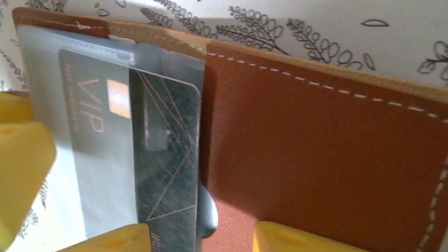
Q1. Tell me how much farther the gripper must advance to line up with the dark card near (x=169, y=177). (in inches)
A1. 0.6

